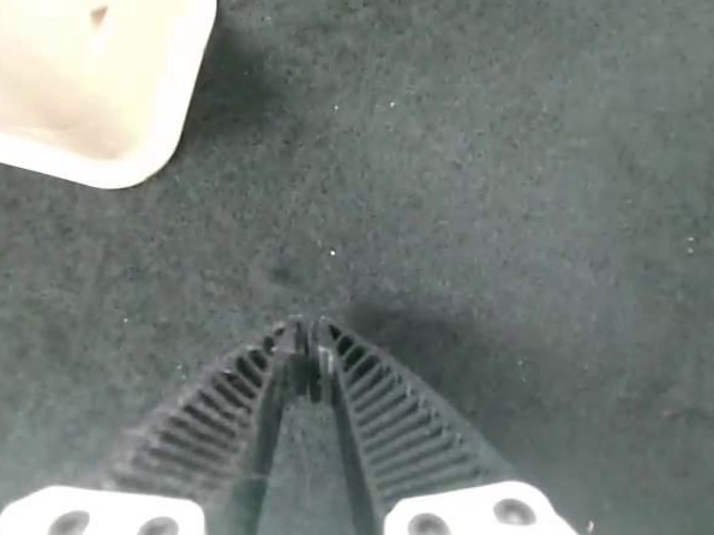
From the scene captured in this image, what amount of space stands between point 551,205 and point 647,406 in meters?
0.06

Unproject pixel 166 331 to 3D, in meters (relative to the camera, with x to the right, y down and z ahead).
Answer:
(-0.057, 0.019, 0.162)

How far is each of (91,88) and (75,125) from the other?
0.041 feet

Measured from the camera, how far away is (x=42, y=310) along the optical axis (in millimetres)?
162

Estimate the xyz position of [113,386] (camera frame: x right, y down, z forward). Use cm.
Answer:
(-7.2, 3.5, 16.0)

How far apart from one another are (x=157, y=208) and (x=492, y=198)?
0.338ft

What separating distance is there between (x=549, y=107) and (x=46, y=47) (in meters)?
0.15

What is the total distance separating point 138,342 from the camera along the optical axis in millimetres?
162

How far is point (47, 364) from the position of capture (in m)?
0.16

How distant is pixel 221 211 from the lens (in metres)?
0.17

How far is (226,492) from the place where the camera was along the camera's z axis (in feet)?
0.27

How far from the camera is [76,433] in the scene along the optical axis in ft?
0.52

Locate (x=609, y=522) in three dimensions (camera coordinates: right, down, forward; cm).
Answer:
(7.1, 7.2, 15.8)

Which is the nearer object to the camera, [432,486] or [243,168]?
[432,486]

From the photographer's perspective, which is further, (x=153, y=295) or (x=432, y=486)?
(x=153, y=295)

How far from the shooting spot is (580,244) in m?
0.17

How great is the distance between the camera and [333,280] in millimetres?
165

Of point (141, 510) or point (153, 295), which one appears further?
point (153, 295)

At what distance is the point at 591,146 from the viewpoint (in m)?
0.17

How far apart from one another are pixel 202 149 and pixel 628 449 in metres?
0.15

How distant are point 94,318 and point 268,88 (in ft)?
0.29
